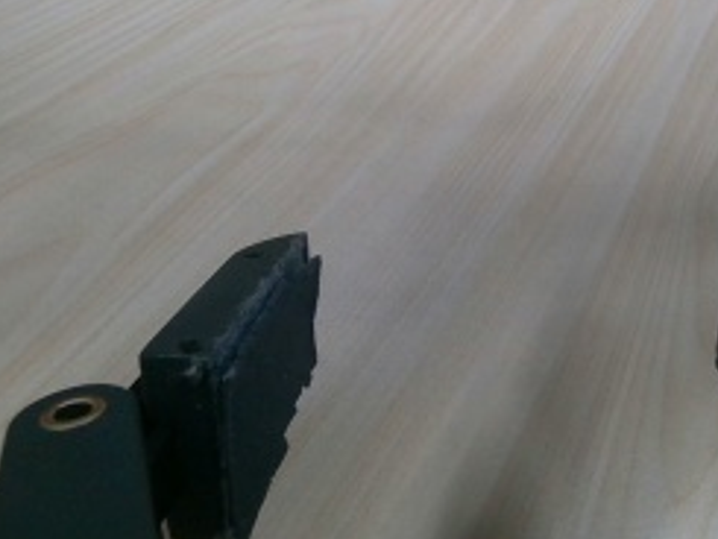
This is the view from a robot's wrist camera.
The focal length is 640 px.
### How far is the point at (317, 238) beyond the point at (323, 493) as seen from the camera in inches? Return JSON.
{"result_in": 1.7}

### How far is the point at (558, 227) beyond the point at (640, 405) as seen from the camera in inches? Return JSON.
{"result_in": 1.5}

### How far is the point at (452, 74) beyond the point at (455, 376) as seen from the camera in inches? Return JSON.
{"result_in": 3.0}

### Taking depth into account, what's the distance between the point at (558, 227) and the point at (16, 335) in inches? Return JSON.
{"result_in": 5.8}

